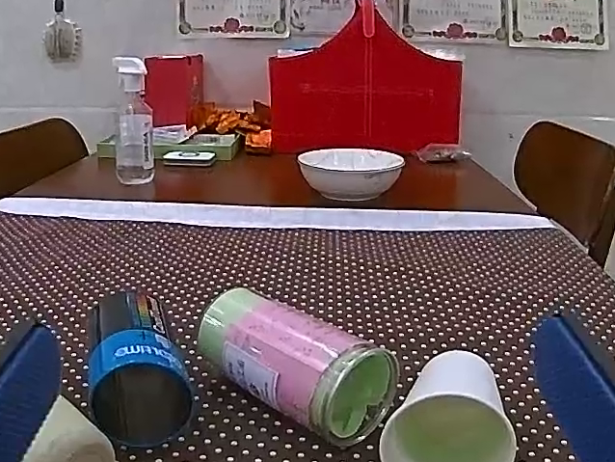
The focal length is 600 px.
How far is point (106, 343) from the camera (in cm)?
34.9
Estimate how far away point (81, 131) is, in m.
1.489
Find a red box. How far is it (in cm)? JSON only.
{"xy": [364, 94], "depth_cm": 123.0}
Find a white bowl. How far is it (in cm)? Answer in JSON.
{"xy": [350, 173], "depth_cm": 87.1}
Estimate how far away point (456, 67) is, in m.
1.226
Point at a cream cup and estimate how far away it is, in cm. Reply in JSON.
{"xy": [59, 455], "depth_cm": 24.3}
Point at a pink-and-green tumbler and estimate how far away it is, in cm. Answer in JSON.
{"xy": [300, 364], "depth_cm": 34.2}
